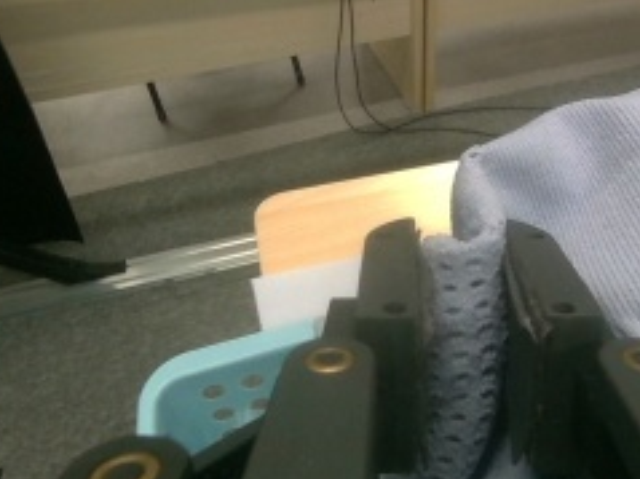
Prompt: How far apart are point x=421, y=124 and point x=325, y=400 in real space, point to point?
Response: 155.1cm

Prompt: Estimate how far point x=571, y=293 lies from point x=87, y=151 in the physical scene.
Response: 166.7cm

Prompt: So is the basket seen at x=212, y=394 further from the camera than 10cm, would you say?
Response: yep

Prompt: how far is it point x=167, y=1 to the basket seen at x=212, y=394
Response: 116.3cm

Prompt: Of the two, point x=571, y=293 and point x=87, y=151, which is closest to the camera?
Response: point x=571, y=293

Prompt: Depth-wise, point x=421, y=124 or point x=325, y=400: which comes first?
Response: point x=325, y=400

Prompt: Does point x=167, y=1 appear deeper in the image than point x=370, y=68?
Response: nope

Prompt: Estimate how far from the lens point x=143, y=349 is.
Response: 115.8cm

